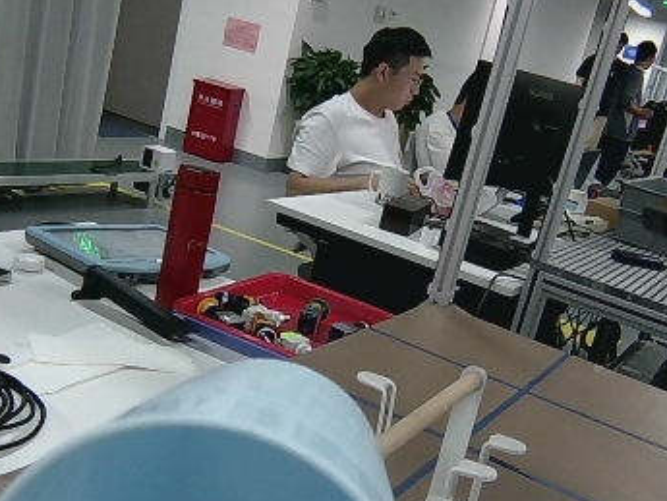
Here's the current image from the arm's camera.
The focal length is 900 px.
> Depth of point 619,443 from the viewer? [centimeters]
Estimated at 107.2 centimeters.
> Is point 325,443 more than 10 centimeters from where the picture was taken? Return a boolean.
true
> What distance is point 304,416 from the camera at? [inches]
6.9 inches or so.
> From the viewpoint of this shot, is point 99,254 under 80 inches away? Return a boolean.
true
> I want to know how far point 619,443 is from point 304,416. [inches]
It's about 38.8 inches.
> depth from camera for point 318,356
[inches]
Its depth is about 43.9 inches.
